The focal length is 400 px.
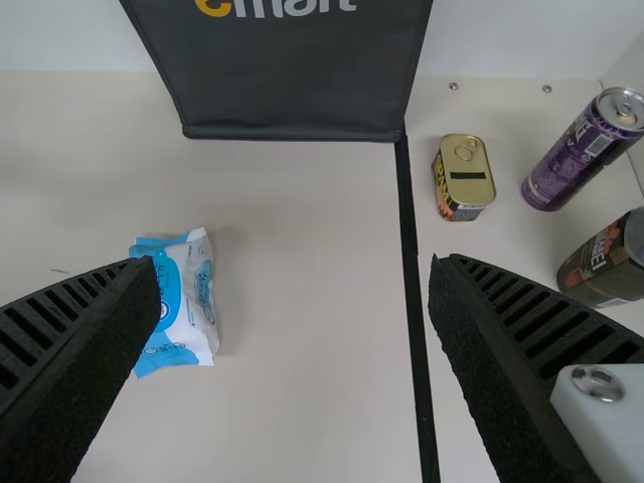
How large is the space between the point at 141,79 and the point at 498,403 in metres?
0.65

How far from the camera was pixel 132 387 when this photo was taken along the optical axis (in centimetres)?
40.4

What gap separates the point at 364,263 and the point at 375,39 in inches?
9.49

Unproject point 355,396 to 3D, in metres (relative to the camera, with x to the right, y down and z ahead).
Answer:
(0.034, 0.160, 0.404)

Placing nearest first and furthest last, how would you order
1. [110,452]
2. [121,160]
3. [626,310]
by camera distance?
[110,452], [626,310], [121,160]

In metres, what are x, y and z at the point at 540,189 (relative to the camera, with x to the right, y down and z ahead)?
(0.263, -0.062, 0.473)

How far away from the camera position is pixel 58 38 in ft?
1.77

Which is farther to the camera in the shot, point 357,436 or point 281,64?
point 281,64

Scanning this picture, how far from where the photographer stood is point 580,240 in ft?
1.58

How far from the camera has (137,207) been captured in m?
0.49

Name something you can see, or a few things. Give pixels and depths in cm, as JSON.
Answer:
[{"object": "pack", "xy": [181, 302], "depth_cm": 38.4}]

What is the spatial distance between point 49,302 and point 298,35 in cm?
38.2

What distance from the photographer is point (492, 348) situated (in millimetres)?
76

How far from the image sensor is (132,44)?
21.53 inches

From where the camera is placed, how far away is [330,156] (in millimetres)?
529

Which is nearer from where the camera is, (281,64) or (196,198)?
(281,64)

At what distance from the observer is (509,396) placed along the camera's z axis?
6.8cm
